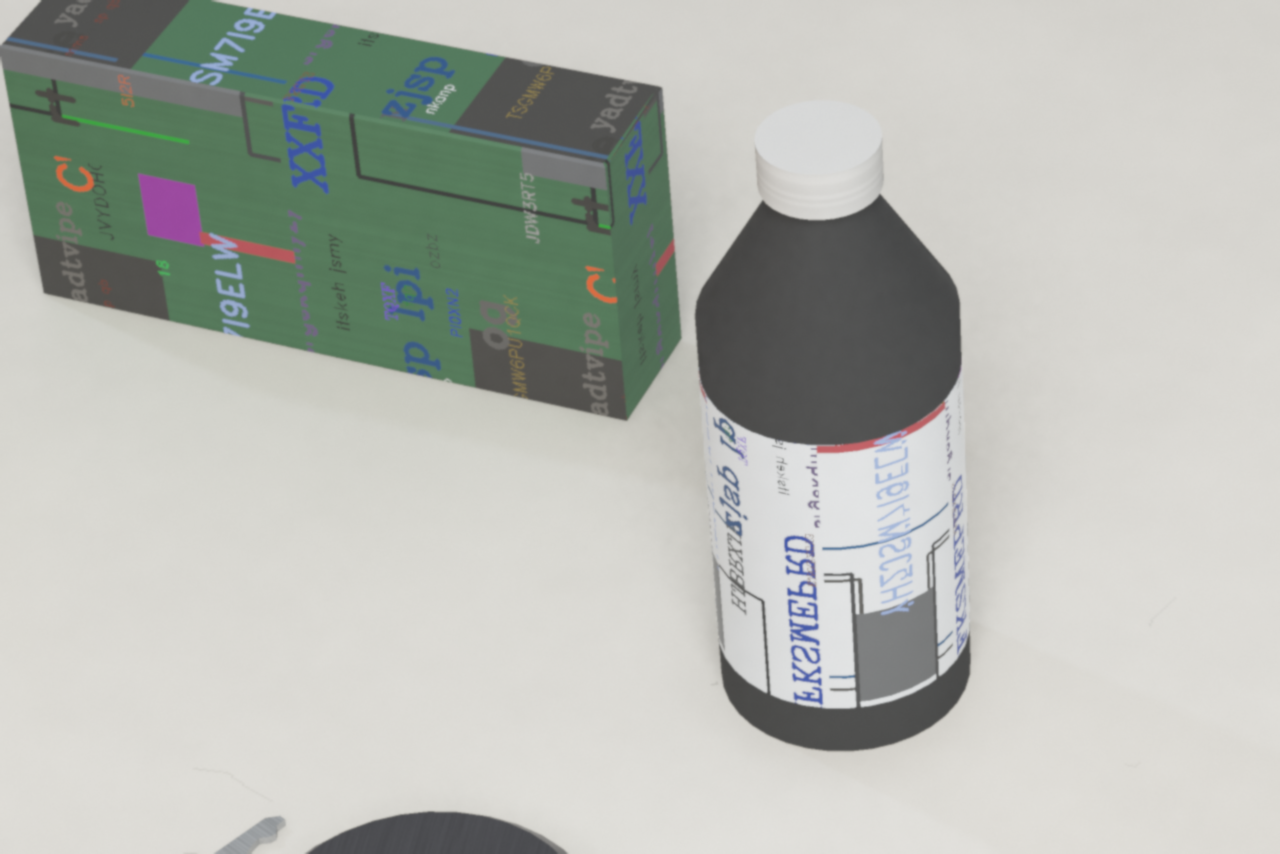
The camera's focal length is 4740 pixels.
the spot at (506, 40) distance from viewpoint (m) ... 1.5
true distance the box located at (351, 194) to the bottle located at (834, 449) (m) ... 0.2
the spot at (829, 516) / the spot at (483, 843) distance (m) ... 0.1
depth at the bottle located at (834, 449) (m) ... 1.1
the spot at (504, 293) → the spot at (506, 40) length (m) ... 0.2
